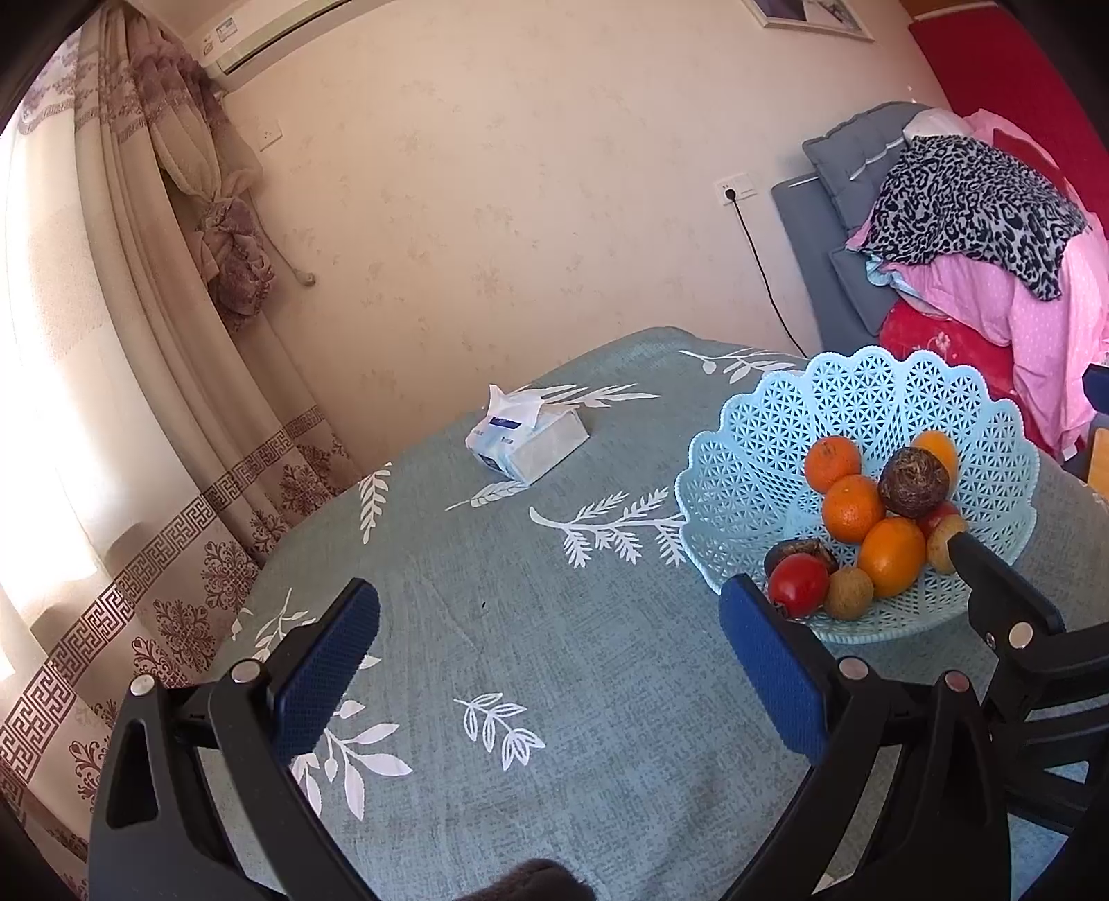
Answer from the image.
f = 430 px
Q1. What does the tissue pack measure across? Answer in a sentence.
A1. The span of the tissue pack from edge to edge is 8.3 centimeters.

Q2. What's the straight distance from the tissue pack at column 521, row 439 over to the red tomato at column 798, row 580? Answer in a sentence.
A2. The Euclidean distance from the tissue pack at column 521, row 439 to the red tomato at column 798, row 580 measures 31.2 centimeters.

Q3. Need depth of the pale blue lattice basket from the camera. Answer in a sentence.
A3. The scene depth at the pale blue lattice basket is 25.4 centimeters.

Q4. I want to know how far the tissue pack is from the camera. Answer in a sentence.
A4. As far as I can tell, the tissue pack is 42.8 centimeters from the camera.

